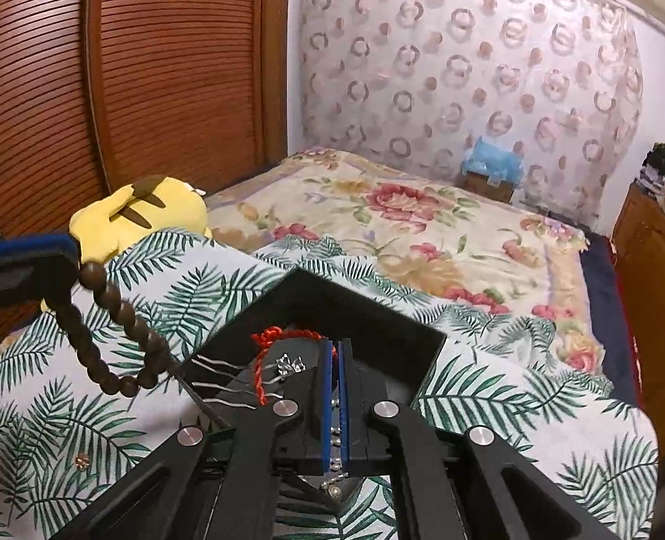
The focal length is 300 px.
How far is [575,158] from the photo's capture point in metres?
1.316

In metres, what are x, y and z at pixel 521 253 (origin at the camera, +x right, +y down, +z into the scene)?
(0.624, -0.056, 0.864)

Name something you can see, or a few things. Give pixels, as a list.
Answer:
- palm-print cloth (64, 409)

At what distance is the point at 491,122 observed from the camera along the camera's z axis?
153.0 cm

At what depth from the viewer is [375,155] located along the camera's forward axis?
2.008 meters

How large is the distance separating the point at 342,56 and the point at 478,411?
7.035ft

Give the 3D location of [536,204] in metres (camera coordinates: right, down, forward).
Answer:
(1.311, -0.429, 1.605)

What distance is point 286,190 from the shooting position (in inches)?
41.45

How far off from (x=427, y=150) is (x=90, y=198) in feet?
6.080

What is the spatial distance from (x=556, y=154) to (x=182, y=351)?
203.9 centimetres

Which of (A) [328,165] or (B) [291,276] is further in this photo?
(A) [328,165]

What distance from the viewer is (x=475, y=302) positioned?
0.669 m

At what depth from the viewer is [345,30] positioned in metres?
1.557

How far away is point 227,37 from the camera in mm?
827

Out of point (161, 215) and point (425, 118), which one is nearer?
point (161, 215)

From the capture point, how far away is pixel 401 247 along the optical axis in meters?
0.846

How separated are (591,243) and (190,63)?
1643mm

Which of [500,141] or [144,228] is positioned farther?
[500,141]
